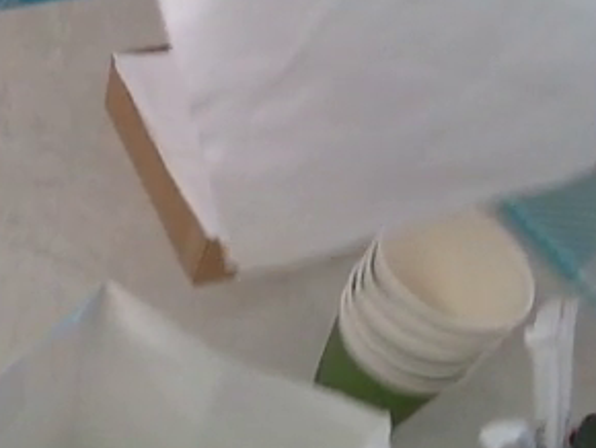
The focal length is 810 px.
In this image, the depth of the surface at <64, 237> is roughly 61.0 centimetres.
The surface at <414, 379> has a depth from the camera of 49.3 centimetres.
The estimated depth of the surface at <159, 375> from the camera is 30.8 centimetres.
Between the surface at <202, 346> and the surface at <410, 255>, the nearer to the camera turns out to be the surface at <202, 346>.
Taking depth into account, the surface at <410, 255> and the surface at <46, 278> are 26.5 centimetres apart.
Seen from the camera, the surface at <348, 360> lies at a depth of 51.9 centimetres.
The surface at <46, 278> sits 58.4 centimetres from the camera.
